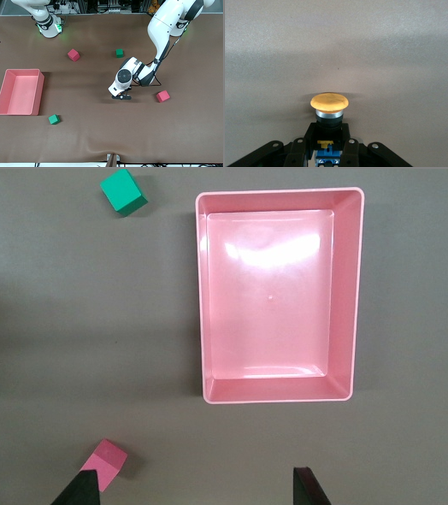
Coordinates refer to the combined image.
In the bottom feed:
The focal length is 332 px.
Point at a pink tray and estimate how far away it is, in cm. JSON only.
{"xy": [352, 300], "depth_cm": 51.2}
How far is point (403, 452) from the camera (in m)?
0.664
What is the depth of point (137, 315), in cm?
60.9
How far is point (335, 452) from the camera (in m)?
0.666
